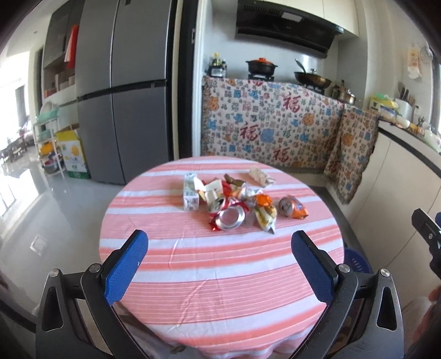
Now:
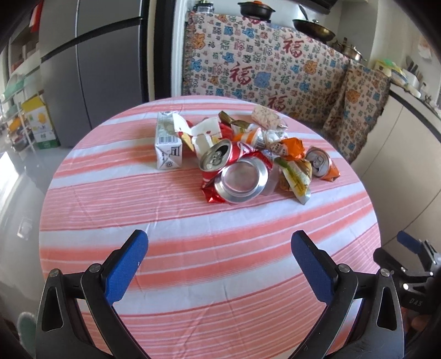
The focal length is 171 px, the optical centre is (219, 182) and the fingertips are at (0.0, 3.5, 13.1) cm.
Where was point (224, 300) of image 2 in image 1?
[214, 278]
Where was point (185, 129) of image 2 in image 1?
[201, 188]
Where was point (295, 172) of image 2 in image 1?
[262, 213]
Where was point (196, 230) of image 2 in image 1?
[204, 243]
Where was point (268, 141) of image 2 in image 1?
[247, 196]
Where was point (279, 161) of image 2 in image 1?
[255, 207]
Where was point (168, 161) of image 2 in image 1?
[190, 206]
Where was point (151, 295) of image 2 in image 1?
[176, 272]
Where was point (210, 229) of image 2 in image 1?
[211, 244]
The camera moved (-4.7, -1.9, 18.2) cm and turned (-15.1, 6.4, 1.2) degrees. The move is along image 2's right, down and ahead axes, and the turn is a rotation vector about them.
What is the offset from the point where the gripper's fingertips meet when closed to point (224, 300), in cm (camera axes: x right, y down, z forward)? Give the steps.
Same point in image 1: (214, 278)
Lens distortion: large, but it has little effect on this depth
Corrected for the turn = (214, 278) rotated by (15.1, -6.4, -1.2) degrees = (198, 226)
Disparity in y = 226 - 300 = -74 px
Pixels from centre = 226 - 182 = 44 px
Depth = (focal length * move down - pixels from centre * move ahead) / disparity = (171 * (-1.9) - 44 * 18.2) / (-74) = (-324.9 - 800.8) / (-74) = -1125.7 / (-74) = 15.2 cm
Right of the camera ≈ 0.6 cm
Down from the camera ≈ 12.7 cm
From the fingertips = (right, down, depth) - fingertips = (0.6, 12.7, 15.2) - (0.0, 3.5, 13.1) = (0.6, 9.2, 2.1) cm
Between the fingers? no
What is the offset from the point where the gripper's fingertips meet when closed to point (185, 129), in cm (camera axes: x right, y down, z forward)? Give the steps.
Same point in image 1: (201, 188)
Lens distortion: too large to triangulate
Depth by eye ≈ 26.3 cm
Right of the camera ≈ -5.4 cm
Down from the camera ≈ -8.4 cm
From the fingertips = (right, down, depth) - fingertips = (-5.4, -8.4, 26.3) - (0.0, 3.5, 13.1) = (-5.4, -11.9, 13.2) cm
Between the fingers? no
